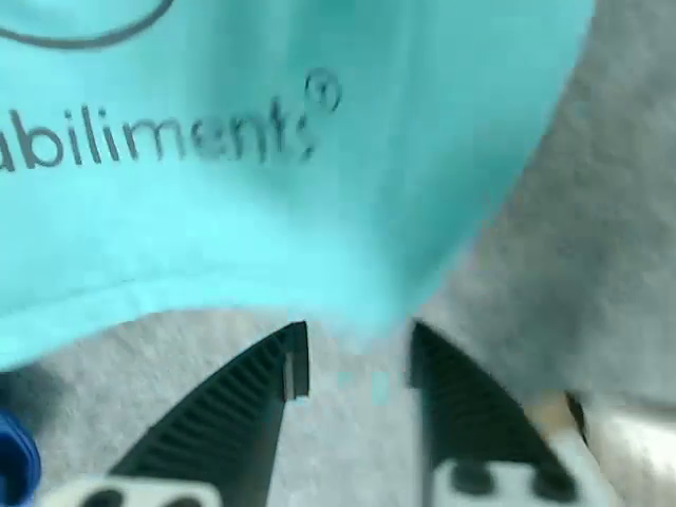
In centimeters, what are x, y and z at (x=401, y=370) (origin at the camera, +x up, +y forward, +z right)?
(-5.1, 20.9, 2.9)

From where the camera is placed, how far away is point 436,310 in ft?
0.654

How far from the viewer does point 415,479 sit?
22.6cm

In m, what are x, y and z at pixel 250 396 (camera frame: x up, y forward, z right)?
(-0.031, 0.104, -0.019)

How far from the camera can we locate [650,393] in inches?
8.16

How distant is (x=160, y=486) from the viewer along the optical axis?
7.4cm

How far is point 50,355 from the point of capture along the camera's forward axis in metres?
0.213

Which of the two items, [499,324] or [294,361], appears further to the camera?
[499,324]

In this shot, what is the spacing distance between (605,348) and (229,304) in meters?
0.159

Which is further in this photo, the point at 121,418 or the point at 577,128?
the point at 121,418

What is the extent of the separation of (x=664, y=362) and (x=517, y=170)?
110mm

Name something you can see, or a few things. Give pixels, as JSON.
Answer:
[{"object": "teal shirt", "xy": [264, 211]}]

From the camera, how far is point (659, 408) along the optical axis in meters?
0.210

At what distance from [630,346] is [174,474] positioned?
19.3 centimetres

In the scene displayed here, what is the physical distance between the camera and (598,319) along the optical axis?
0.198m

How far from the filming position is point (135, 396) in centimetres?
21.9

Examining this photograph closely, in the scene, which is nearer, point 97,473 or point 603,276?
point 603,276
